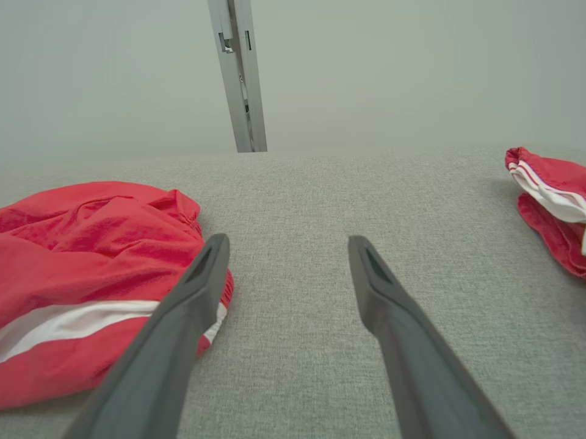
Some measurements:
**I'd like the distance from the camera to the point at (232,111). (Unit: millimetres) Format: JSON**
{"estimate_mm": 695}

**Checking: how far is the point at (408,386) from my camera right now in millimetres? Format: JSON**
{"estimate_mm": 64}

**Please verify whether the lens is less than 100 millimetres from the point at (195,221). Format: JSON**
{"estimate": false}

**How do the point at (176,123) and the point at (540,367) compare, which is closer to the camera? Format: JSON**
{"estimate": "point at (540,367)"}

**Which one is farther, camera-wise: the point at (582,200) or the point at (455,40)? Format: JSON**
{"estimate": "point at (455,40)"}

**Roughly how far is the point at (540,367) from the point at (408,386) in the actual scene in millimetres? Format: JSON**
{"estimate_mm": 160}

